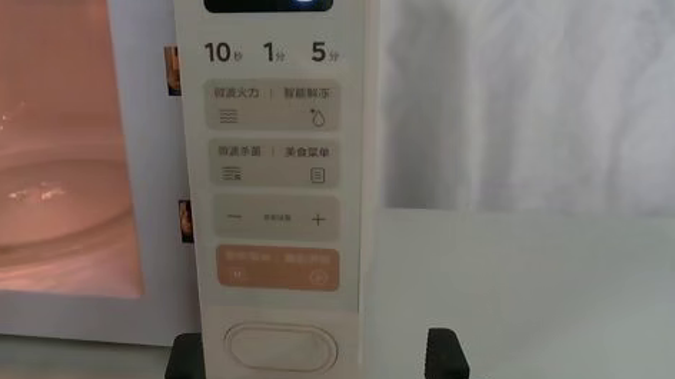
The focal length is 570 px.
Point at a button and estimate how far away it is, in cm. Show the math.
Location: (262, 346)
Edges: (226, 344), (336, 350)
Size in pixels = √((336 - 226)² + (350 - 344)²) = 110 px
Real size ≈ 5.6 cm
Distance from the camera = focal length × real size / size in pixels = 570 × 5.6 / 110 = 29.0 cm
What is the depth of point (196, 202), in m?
0.260
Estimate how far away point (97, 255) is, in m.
0.368
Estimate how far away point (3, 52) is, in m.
0.571
